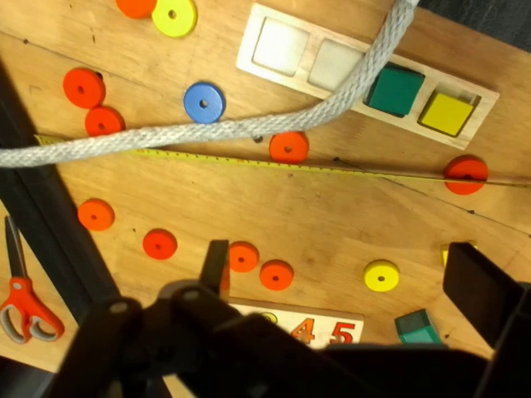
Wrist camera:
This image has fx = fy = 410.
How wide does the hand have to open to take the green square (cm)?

3.6

